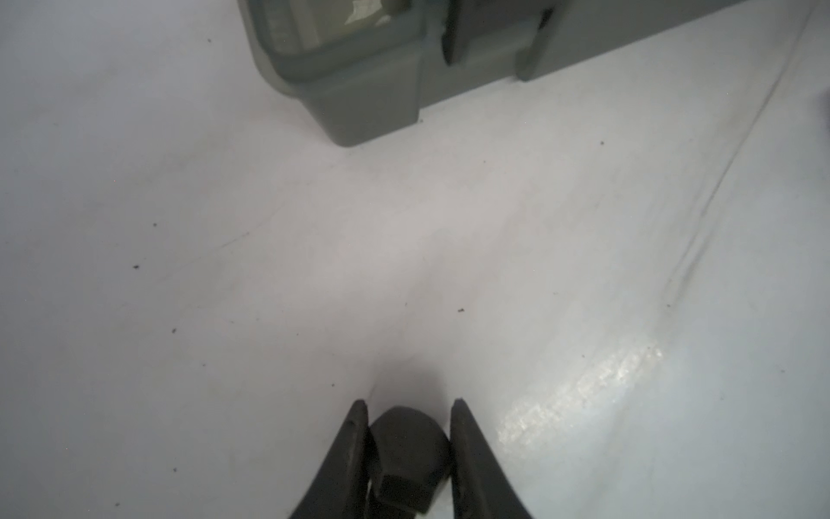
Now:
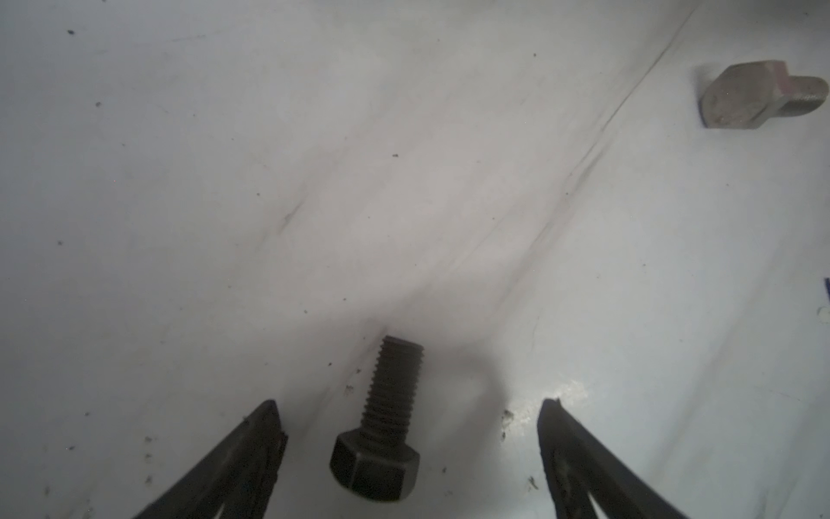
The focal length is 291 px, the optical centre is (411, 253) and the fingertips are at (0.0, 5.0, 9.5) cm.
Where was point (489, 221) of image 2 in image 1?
[579, 360]
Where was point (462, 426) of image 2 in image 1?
out of view
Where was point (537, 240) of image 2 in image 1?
[640, 369]
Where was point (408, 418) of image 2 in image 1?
out of view
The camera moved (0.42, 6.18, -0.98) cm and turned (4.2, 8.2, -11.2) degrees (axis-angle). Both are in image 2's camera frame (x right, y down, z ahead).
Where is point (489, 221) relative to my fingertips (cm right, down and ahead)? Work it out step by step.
Match in image 1: (579, 360)
Lens distortion: small
Without the rotation = (579, 360) rotated by (-4.2, -8.2, 11.2) degrees = (507, 403)
Disparity in y = 403 - 221 = 182 px
Pixels from centre = 403 - 253 = 150 px
Depth = (focal length · move down - pixels from centre · move ahead) / disparity = (291 · 6.18 - 150 · (-0.98)) / 182 = (1798.38 - (-147)) / 182 = 1945.38 / 182 = 10.7 cm
Right of the camera = (x - centre x) · depth / focal length = (489 - 411) · 10.7 / 291 = 2.9 cm
Down from the camera = (y - centre y) · depth / focal length = (221 - 253) · 10.7 / 291 = -1.2 cm
From the fingertips = (right, down, depth) - fingertips = (2.9, -1.2, 10.7) - (0.0, 5.0, 9.5) = (2.9, -6.2, 1.2) cm
Between the fingers? no
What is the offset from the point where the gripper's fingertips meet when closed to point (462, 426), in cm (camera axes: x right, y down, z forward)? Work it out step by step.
Match in image 1: out of view, so can't triangulate
Depth ≈ 10.4 cm
Right of the camera ≈ 1.8 cm
Down from the camera ≈ 5.8 cm
From the fingertips = (right, down, depth) - fingertips = (1.8, 5.8, 10.4) - (0.0, 5.0, 9.5) = (1.8, 0.8, 0.9) cm
Between the fingers? maybe
